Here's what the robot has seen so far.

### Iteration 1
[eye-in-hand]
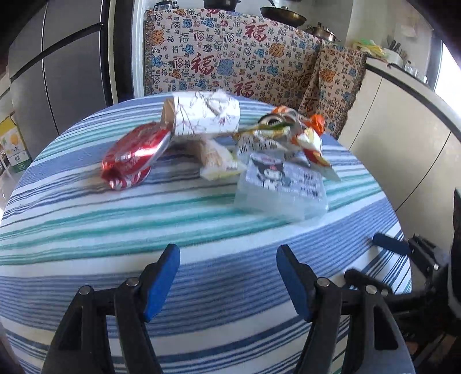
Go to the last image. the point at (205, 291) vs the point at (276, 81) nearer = The point at (205, 291)

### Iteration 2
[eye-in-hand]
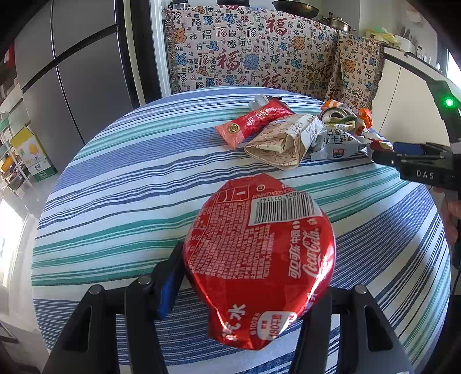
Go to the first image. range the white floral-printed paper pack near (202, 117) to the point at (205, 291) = 0.146 meters
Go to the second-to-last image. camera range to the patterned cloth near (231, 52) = 0.644 meters
